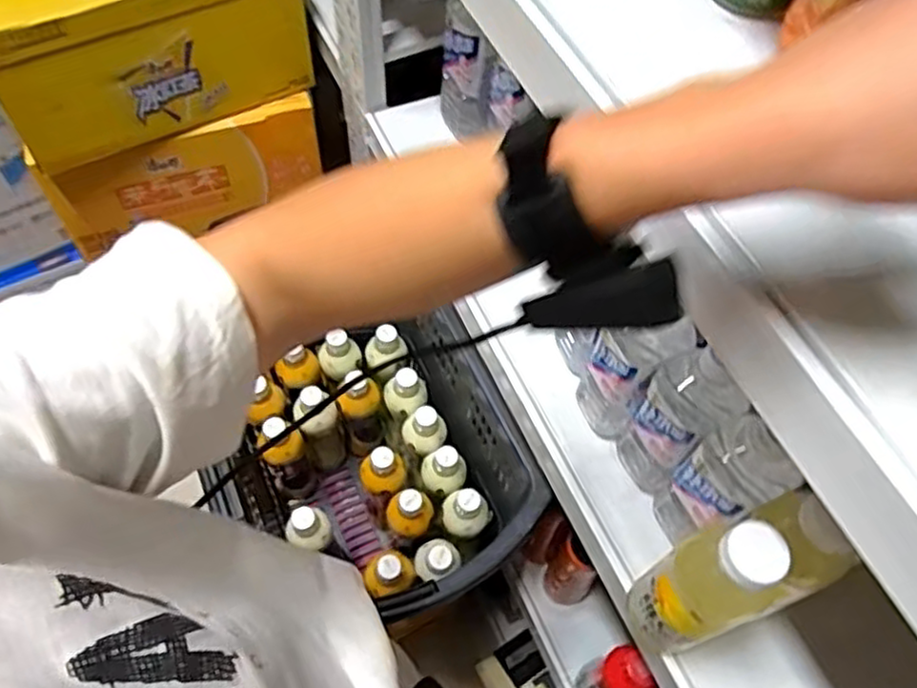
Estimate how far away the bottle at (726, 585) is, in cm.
52.8
